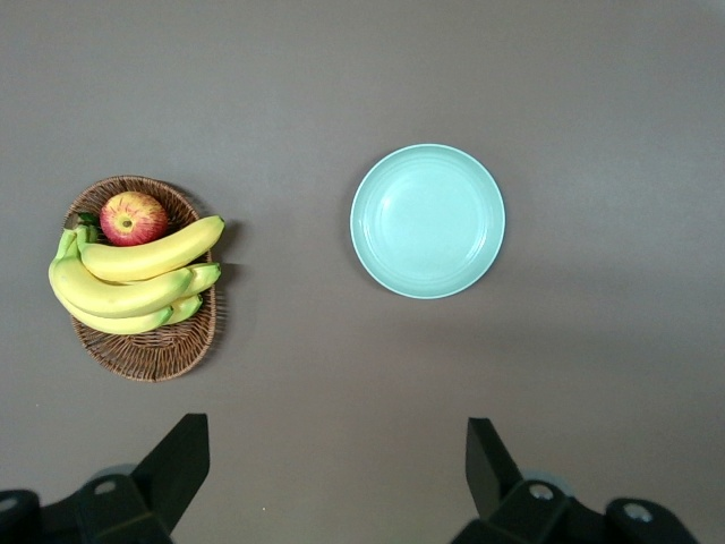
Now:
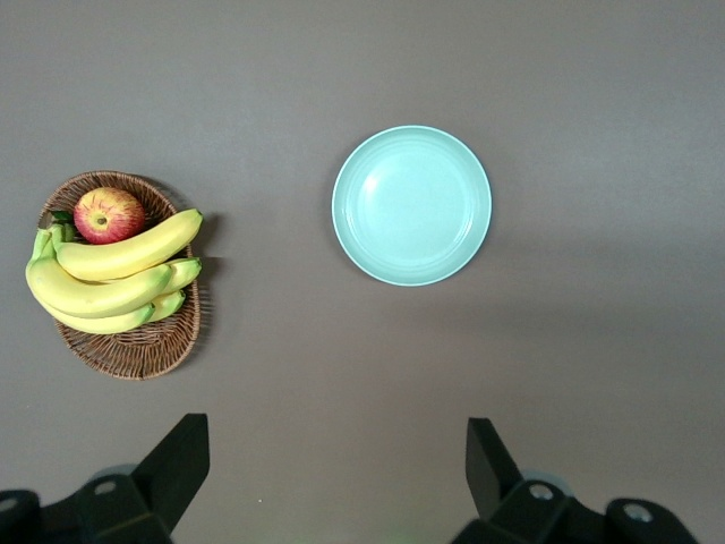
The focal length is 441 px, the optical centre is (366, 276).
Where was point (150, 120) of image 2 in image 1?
[177, 129]
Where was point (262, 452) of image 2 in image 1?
[268, 459]
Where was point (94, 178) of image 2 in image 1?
[121, 182]
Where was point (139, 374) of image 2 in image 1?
[152, 376]
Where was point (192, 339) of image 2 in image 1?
[206, 343]
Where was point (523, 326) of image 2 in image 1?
[532, 343]
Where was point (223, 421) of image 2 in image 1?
[232, 426]
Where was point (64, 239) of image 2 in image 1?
[88, 240]
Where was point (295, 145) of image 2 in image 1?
[316, 158]
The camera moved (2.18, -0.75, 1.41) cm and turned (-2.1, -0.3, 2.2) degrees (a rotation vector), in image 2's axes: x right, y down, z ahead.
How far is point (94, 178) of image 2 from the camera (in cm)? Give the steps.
In image 1: (121, 182)
Lens distortion: small
With the camera's turn undone = (121, 182) rotated by (2.1, 0.3, -2.2) degrees = (118, 175)
Parallax in x = 118 - 94 = 24 px
Pixels from centre = 118 - 366 = -248 px
Depth = (focal length × move right - pixels from centre × move ahead) / parallax = (441 × 2.18 - (-248) × 1.41) / 24 = (961.38 - (-349.68)) / 24 = 1311.06 / 24 = 54.6 cm
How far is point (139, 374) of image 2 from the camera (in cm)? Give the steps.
In image 1: (152, 376)
Lens distortion: small
With the camera's turn undone = (152, 376) rotated by (2.1, 0.3, -2.2) degrees = (160, 367)
Parallax in x = 160 - 139 = 21 px
Pixels from centre = 160 - 366 = -206 px
Depth = (focal length × move right - pixels from centre × move ahead) / parallax = (441 × 2.18 - (-206) × 1.41) / 21 = (961.38 - (-290.46)) / 21 = 1251.84 / 21 = 59.6 cm
